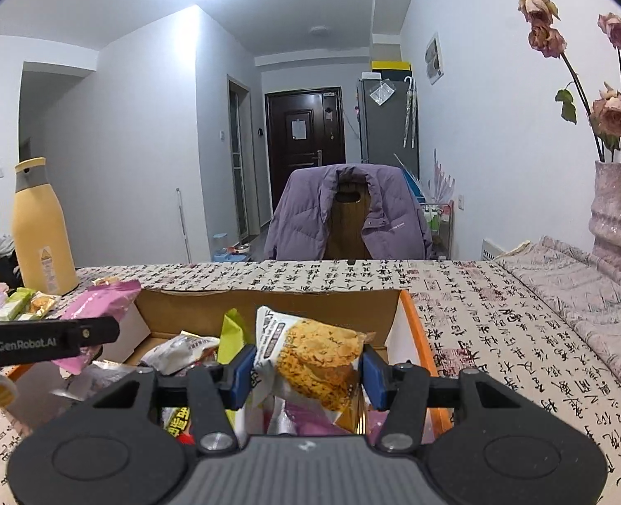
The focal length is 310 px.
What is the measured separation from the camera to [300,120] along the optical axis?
4412 millimetres

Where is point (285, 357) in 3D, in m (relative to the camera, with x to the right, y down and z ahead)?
(-0.011, 0.044, 0.123)

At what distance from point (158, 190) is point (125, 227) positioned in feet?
1.938

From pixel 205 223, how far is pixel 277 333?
276.5 centimetres

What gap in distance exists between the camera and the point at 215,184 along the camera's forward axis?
9.546 feet

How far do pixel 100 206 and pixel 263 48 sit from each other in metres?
3.008

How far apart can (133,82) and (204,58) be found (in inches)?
29.57

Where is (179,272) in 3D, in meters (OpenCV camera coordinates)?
(-0.271, 0.038, 0.595)

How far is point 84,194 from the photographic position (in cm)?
272.0

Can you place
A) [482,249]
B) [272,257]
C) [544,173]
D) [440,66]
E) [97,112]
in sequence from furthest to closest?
[97,112], [440,66], [482,249], [272,257], [544,173]

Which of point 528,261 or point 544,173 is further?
point 544,173

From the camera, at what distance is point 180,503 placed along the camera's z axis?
3.4 cm

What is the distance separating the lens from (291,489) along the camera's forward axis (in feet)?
0.131

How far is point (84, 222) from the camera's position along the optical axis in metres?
2.810

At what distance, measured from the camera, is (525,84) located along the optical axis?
0.774 m

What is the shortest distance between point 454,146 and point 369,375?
6.453ft

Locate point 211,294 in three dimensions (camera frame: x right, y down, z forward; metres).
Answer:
(-0.106, 0.044, 0.316)

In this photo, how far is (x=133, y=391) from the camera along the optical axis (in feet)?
0.235

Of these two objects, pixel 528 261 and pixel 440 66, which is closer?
pixel 528 261

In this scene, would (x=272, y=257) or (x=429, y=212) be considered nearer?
(x=272, y=257)

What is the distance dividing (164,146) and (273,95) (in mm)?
2436

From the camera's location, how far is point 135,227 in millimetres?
2768

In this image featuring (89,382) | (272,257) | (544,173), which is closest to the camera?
(89,382)
